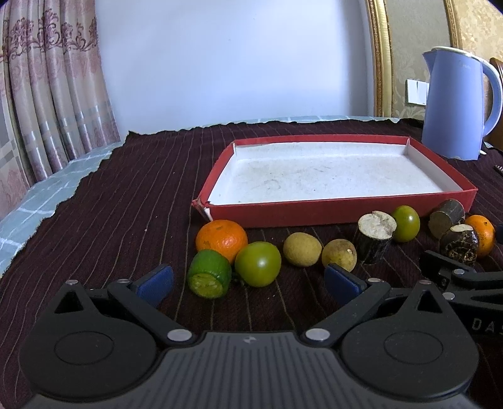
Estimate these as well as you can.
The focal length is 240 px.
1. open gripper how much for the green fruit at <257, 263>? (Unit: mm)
33mm.
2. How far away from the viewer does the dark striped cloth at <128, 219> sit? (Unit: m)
0.271m.
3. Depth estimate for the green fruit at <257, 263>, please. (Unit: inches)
6.3in.
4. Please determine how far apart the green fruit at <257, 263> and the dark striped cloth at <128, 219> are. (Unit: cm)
19.6cm.
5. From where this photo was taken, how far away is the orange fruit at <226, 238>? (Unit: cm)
18.3cm.
